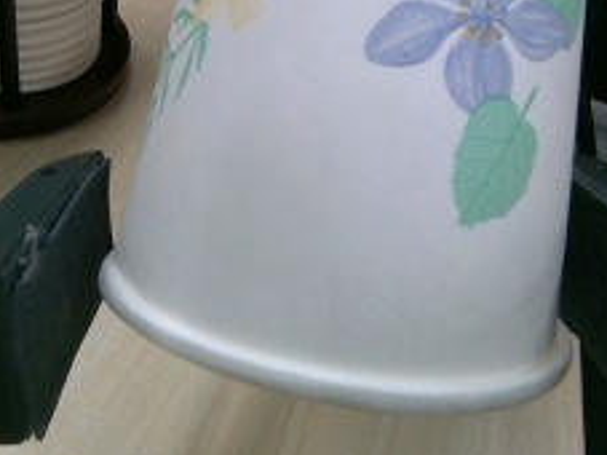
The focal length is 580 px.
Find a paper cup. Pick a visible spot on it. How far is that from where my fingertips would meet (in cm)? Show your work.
Where the fingertips would meet: at (317, 180), depth ≈ 11.2 cm
Paper cup: at (338, 258), depth ≈ 6.3 cm
Ahead = object depth - fingertip depth = 6.3 - 11.2 = -4.9 cm
Right of the fingertips ≈ -0.2 cm
Down from the fingertips ≈ 0.6 cm
Total distance = √(ahead² + right² + down²) = √((-4.9)² + (-0.2)² + 0.6²) = 4.9 cm
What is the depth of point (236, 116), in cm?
6.6
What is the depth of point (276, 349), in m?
0.064
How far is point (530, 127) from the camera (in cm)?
6.6
